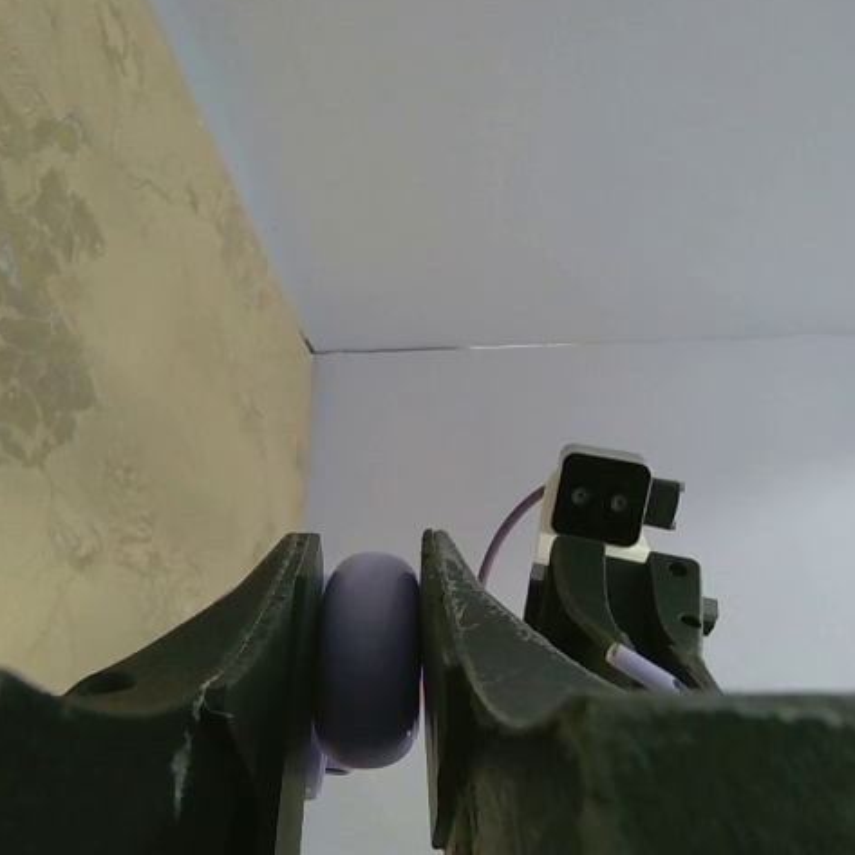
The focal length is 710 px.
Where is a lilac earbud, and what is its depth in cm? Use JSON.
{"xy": [367, 709], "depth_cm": 12.0}
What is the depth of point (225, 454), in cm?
58.1
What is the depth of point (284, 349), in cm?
78.4
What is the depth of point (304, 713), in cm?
11.4
